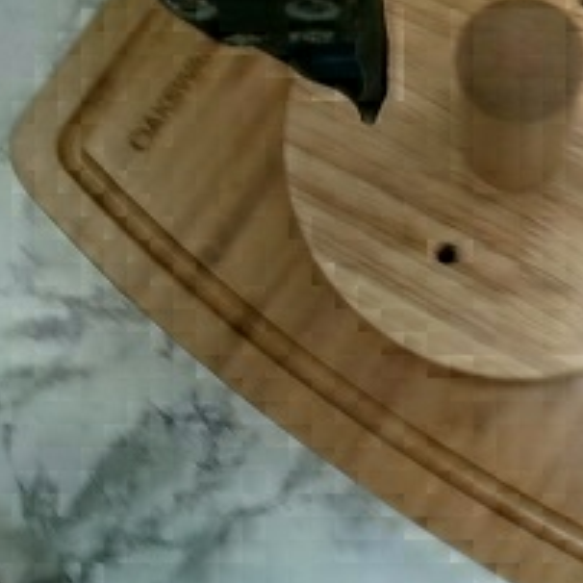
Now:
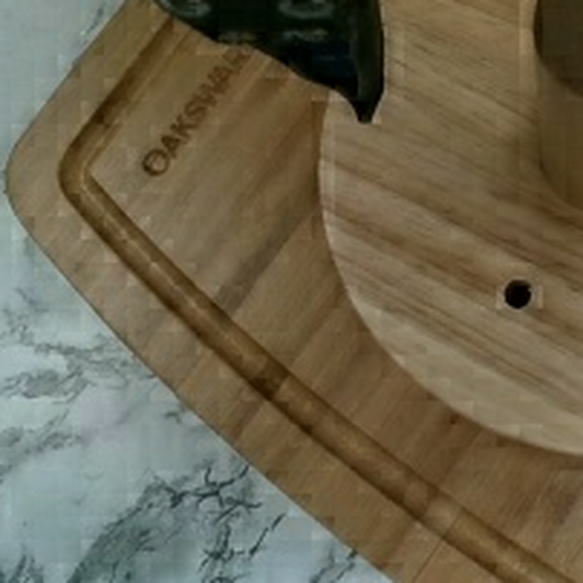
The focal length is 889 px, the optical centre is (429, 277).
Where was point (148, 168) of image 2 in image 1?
[135, 144]
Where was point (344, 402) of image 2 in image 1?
[309, 340]
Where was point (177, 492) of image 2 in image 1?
[170, 416]
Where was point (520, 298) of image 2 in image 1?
[448, 257]
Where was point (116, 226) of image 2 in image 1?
[110, 193]
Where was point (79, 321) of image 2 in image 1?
[79, 274]
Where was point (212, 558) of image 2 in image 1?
[201, 469]
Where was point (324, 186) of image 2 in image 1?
[289, 165]
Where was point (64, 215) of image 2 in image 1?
[63, 182]
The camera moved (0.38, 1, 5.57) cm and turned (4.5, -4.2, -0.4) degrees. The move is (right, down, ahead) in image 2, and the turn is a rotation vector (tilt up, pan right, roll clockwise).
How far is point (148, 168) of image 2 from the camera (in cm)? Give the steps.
Match in image 1: (135, 144)
Lens distortion: small
Corrected for the turn = (135, 144) rotated by (-4.5, 4.2, 0.4) degrees = (209, 215)
Shift in x = 209 − 148 = 61 px
Pixels from centre = 209 − 429 = -220 px
Depth = (focal length × move right − pixels from centre × move ahead) / shift = (889 × 0.38 − (-220) × 5.57) / 61 = (337.82 − (-1225.4)) / 61 = 1563.22 / 61 = 25.6 cm
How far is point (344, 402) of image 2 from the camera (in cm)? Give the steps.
Match in image 1: (309, 340)
Lens distortion: small
Corrected for the turn = (309, 340) rotated by (-4.5, 4.2, 0.4) degrees = (373, 409)
Shift in x = 373 − 344 = 29 px
Pixels from centre = 373 − 429 = -56 px
Depth = (focal length × move right − pixels from centre × move ahead) / shift = (889 × 0.38 − (-56) × 5.57) / 29 = (337.82 − (-311.92)) / 29 = 649.74 / 29 = 22.4 cm
